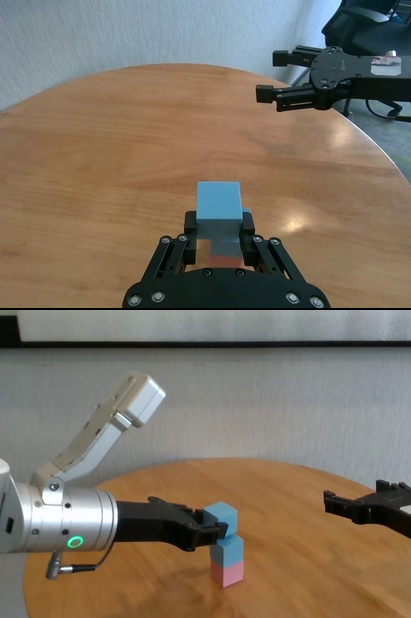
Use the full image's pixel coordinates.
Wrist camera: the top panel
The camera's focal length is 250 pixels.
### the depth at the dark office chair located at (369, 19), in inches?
44.7 inches, roughly.

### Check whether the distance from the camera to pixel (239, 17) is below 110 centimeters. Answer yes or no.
Yes

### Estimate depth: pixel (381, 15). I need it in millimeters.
Maybe 1131 millimeters.

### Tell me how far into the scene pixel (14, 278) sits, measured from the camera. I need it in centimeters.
Around 22.3 centimeters.

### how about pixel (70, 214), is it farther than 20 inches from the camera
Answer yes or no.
No

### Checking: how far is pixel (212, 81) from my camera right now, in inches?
Close to 17.7 inches.

